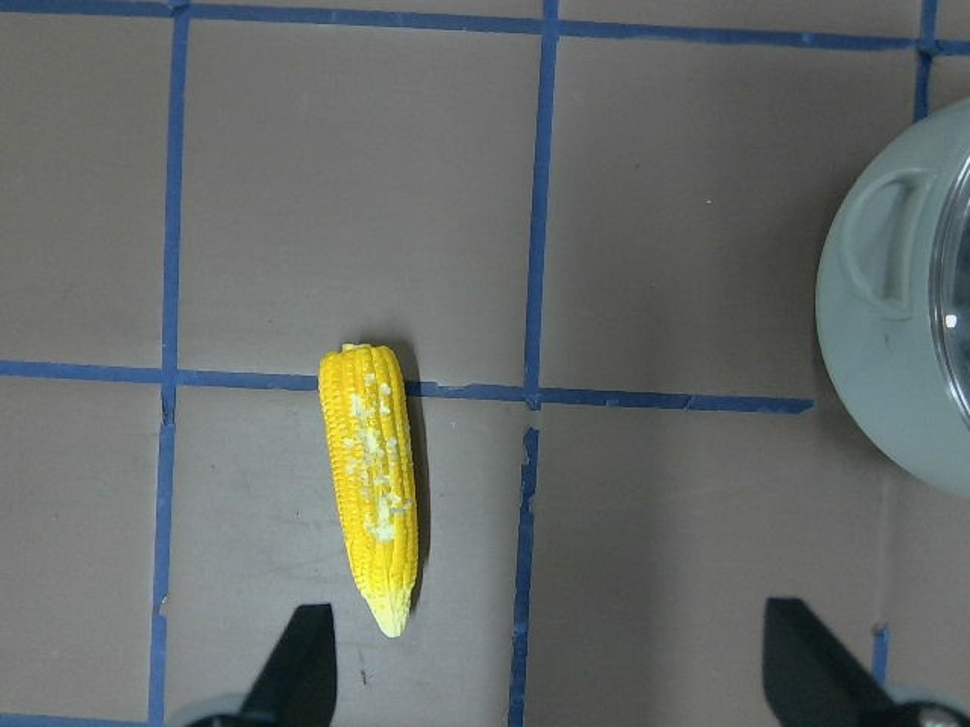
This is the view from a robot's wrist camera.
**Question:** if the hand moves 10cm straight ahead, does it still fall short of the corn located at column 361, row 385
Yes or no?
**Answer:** Yes.

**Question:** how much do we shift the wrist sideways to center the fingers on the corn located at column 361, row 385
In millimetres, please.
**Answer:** Left: 90mm.

